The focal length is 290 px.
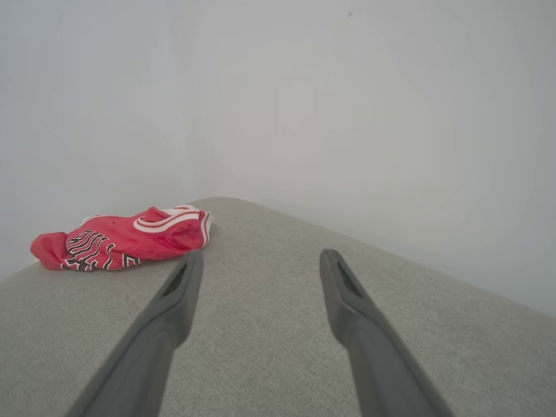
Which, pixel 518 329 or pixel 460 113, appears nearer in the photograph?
pixel 518 329

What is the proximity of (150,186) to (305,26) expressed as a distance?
658 millimetres

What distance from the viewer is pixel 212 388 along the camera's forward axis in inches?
9.81

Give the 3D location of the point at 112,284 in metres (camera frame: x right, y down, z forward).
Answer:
(-0.219, 0.101, 0.365)

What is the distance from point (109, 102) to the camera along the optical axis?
748 mm

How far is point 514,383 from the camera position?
260mm

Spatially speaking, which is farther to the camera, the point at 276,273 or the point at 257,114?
the point at 257,114

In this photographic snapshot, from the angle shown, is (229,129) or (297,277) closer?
(297,277)

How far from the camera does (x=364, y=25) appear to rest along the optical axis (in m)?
0.48

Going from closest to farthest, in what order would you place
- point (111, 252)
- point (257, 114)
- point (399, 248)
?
point (111, 252)
point (399, 248)
point (257, 114)

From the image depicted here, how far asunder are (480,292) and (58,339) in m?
0.51

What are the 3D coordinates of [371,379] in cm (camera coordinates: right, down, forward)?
(2.1, 3.9, 6.7)

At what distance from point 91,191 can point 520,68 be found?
960 millimetres

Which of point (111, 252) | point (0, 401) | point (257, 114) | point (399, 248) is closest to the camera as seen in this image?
point (0, 401)

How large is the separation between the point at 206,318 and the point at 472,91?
47.4 centimetres

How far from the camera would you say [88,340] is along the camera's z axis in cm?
29.7

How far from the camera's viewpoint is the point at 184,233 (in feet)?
1.29

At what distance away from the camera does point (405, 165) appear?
519 mm

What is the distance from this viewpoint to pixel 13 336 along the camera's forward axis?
308 millimetres

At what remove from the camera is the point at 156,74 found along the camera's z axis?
0.81 metres

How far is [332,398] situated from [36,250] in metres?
0.46

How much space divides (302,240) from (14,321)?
15.66 inches

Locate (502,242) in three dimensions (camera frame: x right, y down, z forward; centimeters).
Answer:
(35.1, 5.3, 47.5)
